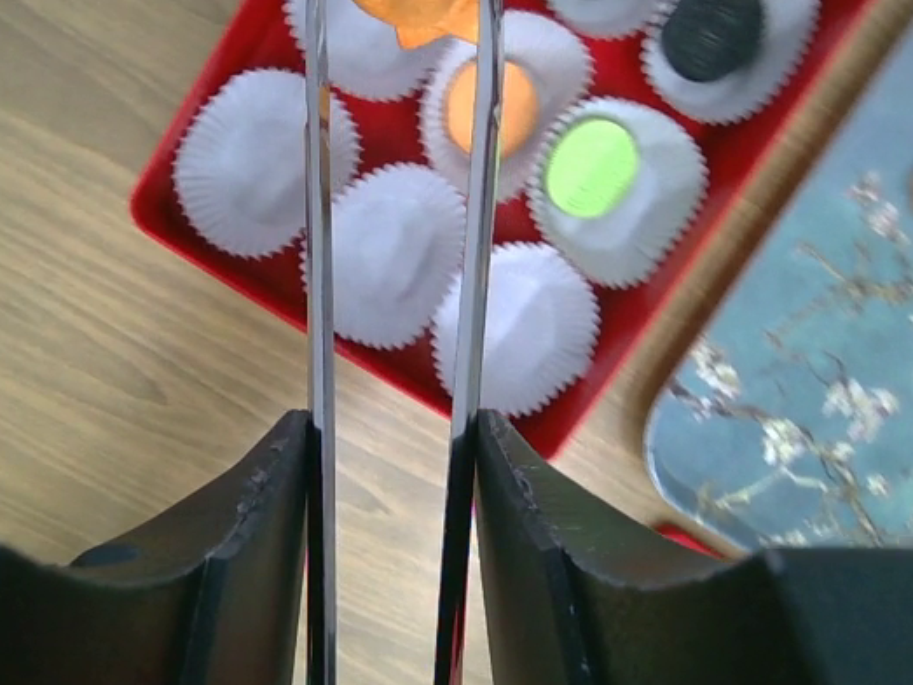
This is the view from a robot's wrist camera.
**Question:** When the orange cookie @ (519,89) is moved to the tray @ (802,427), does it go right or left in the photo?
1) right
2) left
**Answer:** 1

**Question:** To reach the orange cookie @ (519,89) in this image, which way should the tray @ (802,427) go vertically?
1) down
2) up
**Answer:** 2

